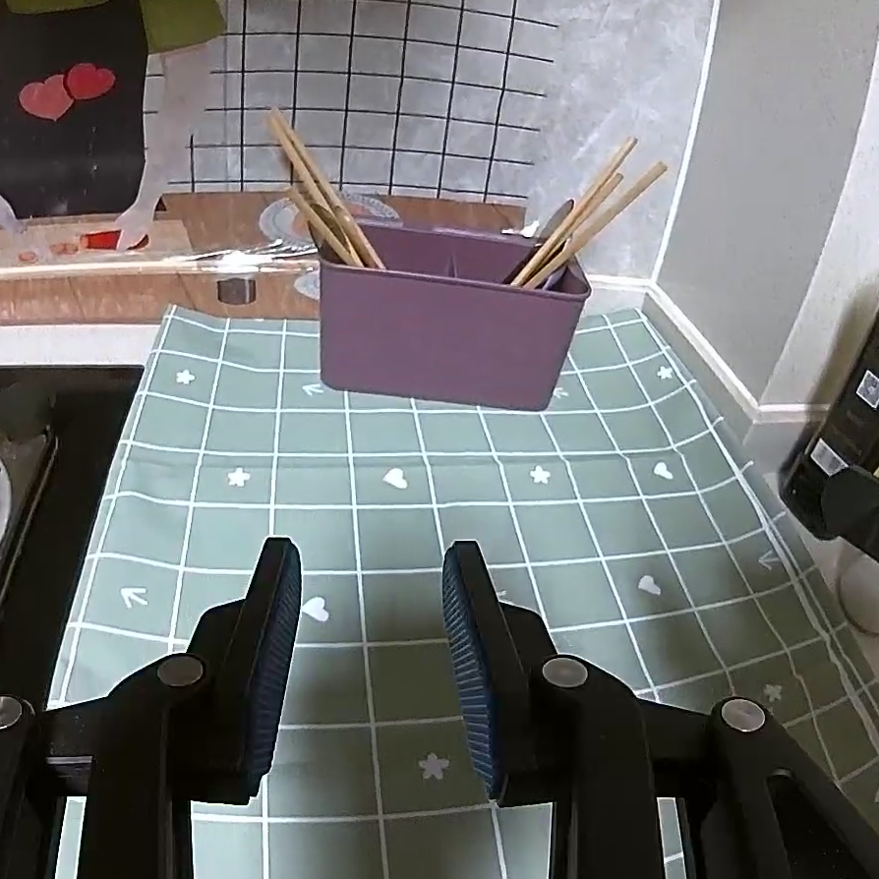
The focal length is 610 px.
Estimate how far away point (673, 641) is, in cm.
29.1
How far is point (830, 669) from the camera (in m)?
0.258
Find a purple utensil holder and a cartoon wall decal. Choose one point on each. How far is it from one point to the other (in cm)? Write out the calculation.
Purple utensil holder: at (433, 324), depth ≈ 41.3 cm
Cartoon wall decal: at (56, 23), depth ≈ 35.7 cm
Offset across the image ≈ 37.2 cm
Depth offset = 41.3 - 35.7 = 5.6 cm
Total distance = √(offset across the image² + depth offset²) = √(37.2² + 5.6²) = 37.6 cm
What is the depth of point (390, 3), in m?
0.380
